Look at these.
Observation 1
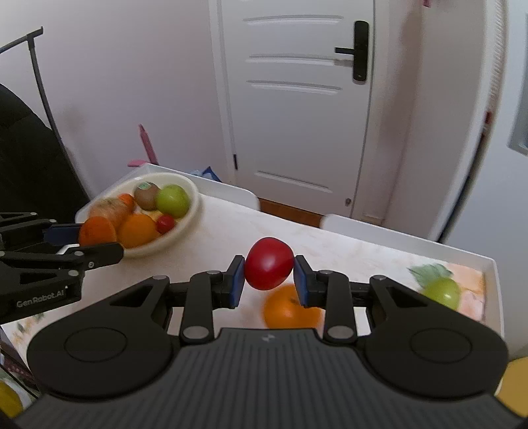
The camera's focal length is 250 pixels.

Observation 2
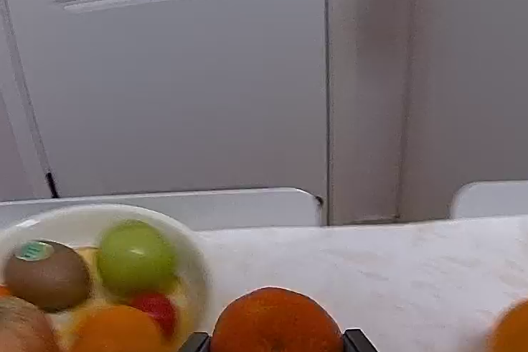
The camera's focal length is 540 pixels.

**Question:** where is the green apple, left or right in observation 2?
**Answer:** left

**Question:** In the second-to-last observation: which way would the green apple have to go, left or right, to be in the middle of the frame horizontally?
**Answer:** right

